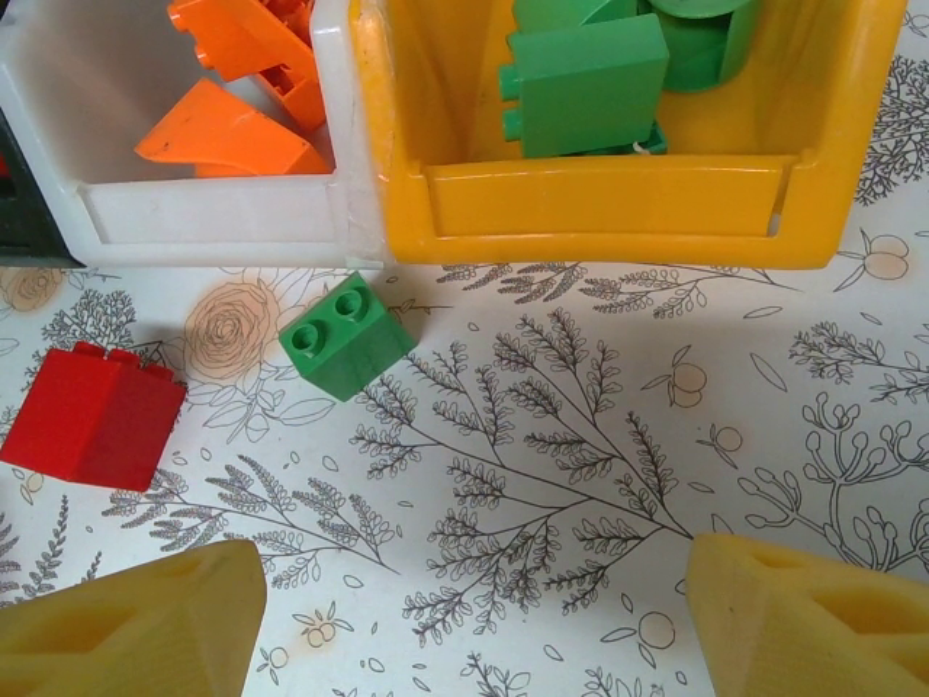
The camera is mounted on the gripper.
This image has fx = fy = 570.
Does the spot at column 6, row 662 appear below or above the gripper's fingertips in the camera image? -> below
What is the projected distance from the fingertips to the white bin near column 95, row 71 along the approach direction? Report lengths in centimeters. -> 15.1
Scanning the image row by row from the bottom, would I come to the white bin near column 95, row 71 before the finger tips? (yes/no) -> no
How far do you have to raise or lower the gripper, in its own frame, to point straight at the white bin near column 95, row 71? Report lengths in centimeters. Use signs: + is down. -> -7.6
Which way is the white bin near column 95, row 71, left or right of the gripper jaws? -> left
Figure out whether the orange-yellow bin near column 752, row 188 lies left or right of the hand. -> right
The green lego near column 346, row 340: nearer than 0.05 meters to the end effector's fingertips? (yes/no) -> no
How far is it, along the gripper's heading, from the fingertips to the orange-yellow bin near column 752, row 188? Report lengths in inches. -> 2.8
